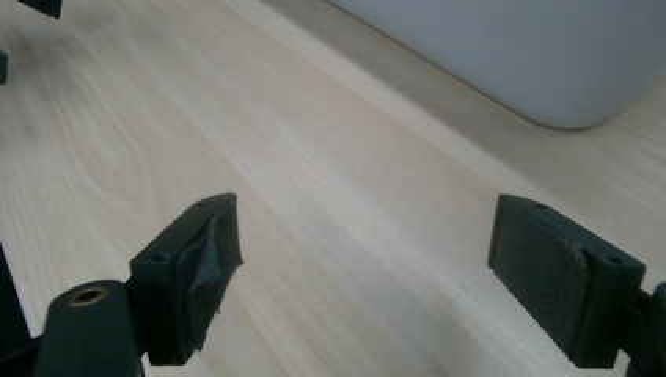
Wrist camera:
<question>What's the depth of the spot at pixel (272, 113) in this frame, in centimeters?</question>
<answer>19.7</answer>
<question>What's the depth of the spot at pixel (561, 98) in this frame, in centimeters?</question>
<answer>15.0</answer>
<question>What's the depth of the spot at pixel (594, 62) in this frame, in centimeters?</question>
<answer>13.1</answer>
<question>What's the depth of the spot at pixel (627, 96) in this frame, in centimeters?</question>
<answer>14.3</answer>
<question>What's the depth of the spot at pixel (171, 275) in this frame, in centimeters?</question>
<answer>6.4</answer>
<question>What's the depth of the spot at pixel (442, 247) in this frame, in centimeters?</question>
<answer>14.6</answer>
